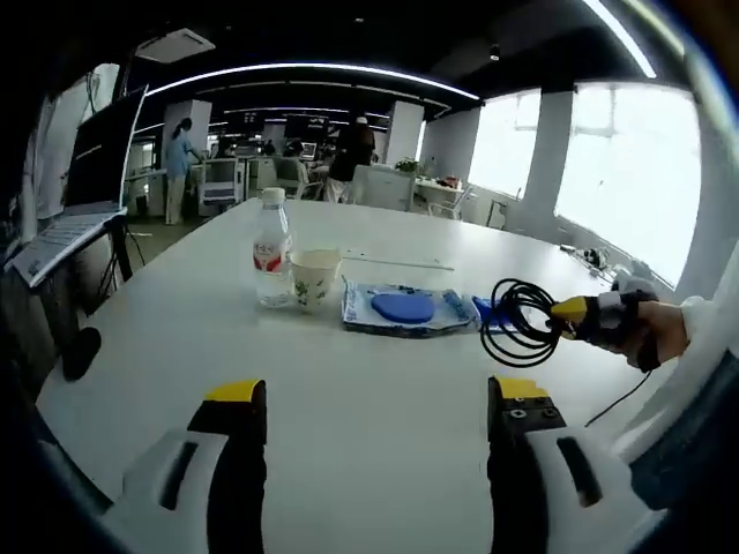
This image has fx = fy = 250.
Can you measure the paper cup at x=314, y=277 to point x=337, y=386?
(A) 4.0 inches
(B) 5.8 inches
(C) 8.4 inches
(D) 2.8 inches
B
What's the length of the vector from point x=255, y=83 to point x=413, y=227?
(A) 368.8 inches
(B) 219.6 inches
B
What is the true 3D distance from the white table at x=381, y=450 to the blue pouch at x=404, y=309?
(A) 9.2 inches
(B) 4.5 inches
A
Depth reading at the blue pouch at x=404, y=309?
(A) 10.2 inches
(B) 22.8 inches
(C) 15.3 inches
C
